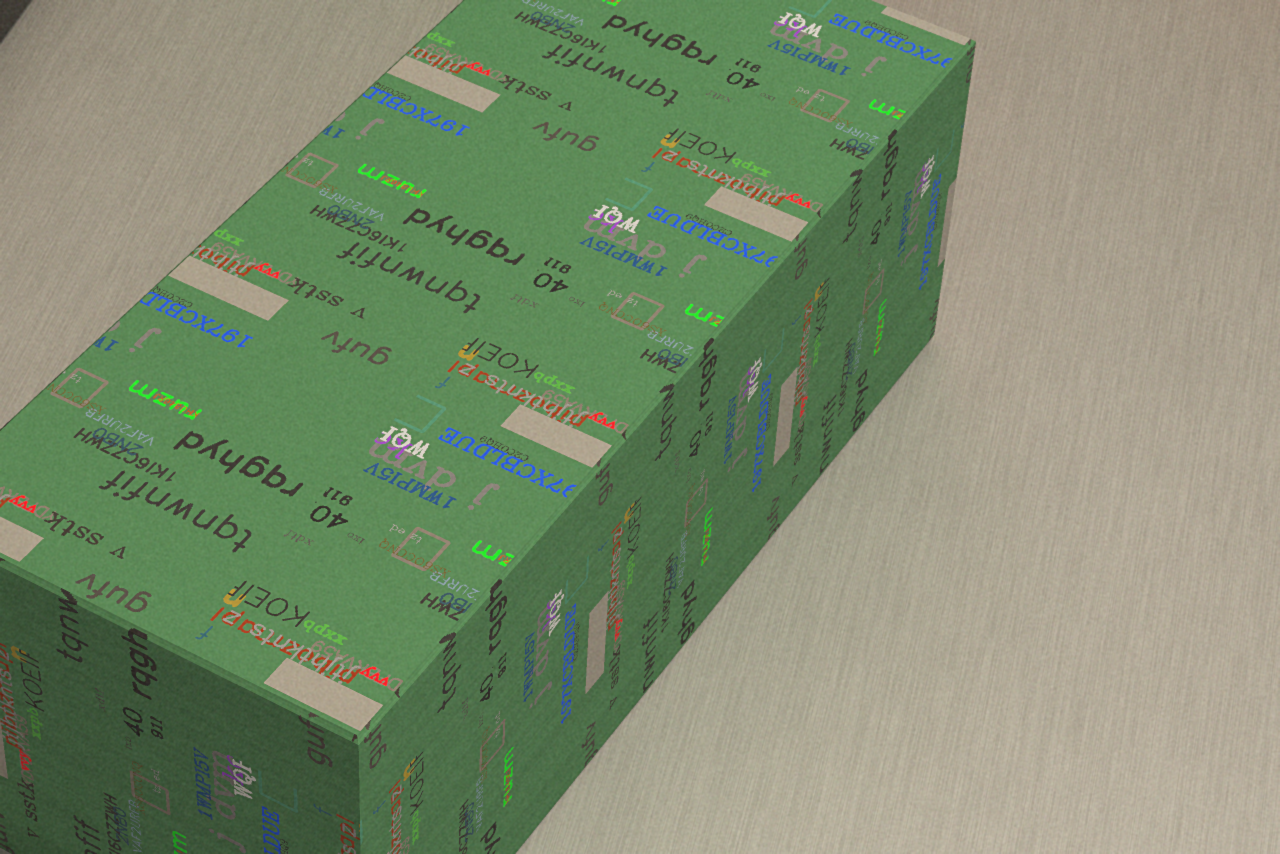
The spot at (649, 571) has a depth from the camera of 54.0 centimeters.
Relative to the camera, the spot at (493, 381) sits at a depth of 51.4 centimeters.
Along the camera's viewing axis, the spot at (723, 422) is 54.3 centimeters out.
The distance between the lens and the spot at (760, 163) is 55.4 centimeters.
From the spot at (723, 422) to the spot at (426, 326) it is 5.2 centimeters.
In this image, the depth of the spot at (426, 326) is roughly 52.2 centimeters.
